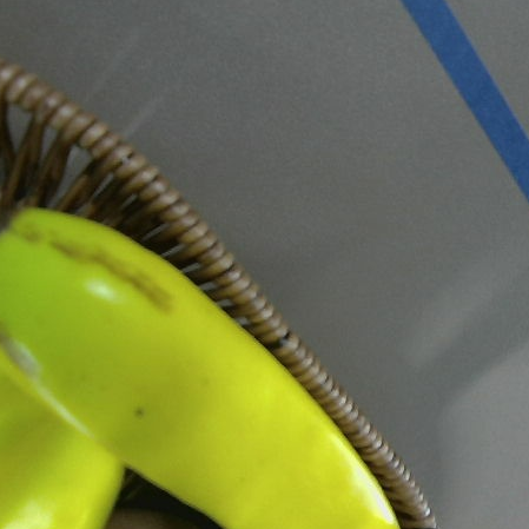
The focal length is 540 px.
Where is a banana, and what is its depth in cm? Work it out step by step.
Location: (85, 315)
Edge pixels: (121, 458), (229, 318)
Size in the image = √((229 - 121)² + (458 - 318)²) = 177 px
Actual size ≈ 3.7 cm
Distance from the camera = focal length · actual size / size in the image = 540 · 3.7 / 177 = 11.3 cm
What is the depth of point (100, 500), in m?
0.119
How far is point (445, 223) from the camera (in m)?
0.180
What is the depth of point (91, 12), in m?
0.141
